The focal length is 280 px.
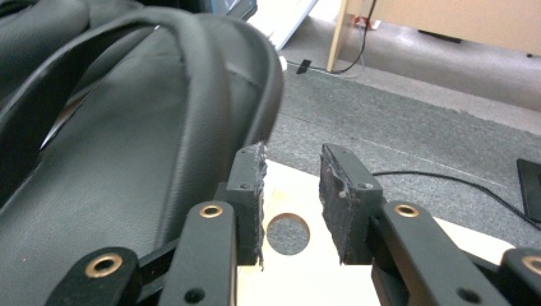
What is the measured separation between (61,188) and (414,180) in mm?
1198

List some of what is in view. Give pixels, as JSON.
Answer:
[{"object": "slipper", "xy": [129, 128]}]

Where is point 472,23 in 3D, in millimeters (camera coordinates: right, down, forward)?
(844, -540, 1138)

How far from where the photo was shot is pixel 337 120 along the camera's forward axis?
1314 mm

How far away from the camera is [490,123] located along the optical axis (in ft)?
4.330

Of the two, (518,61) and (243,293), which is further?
(518,61)

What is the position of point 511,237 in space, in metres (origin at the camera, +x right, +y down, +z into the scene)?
(0.864, 0.300, 0.982)

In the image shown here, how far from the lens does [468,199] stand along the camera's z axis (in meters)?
1.074

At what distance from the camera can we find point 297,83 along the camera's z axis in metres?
1.478

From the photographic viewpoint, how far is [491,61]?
163.0 centimetres

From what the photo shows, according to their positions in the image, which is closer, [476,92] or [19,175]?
[19,175]

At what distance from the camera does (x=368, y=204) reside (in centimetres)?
7.5

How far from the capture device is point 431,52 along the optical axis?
1673 millimetres

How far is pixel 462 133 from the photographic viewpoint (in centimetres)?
128.1

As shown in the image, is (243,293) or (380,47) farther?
(380,47)

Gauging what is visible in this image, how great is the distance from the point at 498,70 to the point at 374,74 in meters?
0.736

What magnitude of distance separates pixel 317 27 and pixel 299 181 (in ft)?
5.665

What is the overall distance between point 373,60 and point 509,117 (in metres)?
0.730
